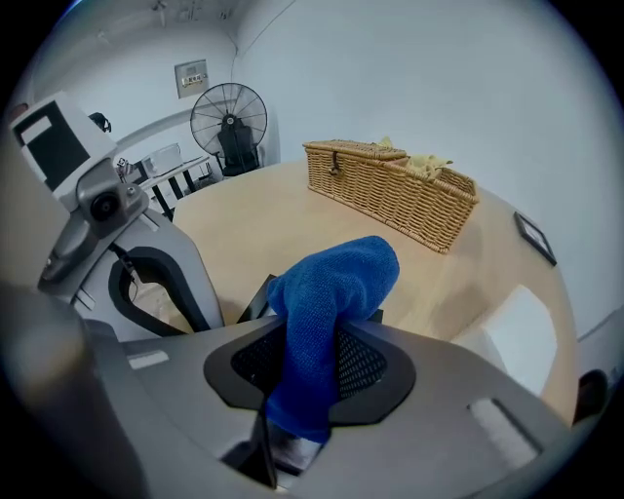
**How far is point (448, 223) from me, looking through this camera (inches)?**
5.7 inches

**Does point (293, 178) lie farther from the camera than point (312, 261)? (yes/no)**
yes

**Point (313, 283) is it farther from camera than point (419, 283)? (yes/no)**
no

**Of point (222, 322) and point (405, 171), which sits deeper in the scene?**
point (405, 171)

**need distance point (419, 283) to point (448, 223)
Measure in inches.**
3.4 inches

